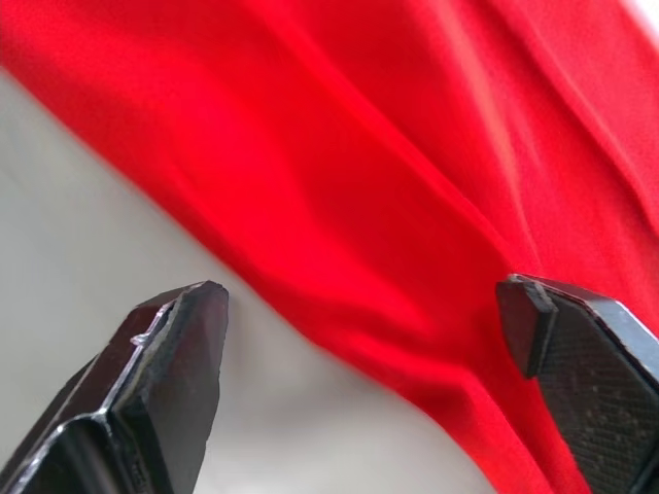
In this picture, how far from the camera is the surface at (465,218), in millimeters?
105 millimeters
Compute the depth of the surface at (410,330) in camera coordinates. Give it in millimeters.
106 millimeters
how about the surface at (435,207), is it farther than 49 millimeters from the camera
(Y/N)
Y
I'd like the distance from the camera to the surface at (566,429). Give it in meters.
0.079 meters
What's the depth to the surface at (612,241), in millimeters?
123 millimeters
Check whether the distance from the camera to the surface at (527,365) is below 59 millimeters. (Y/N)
N
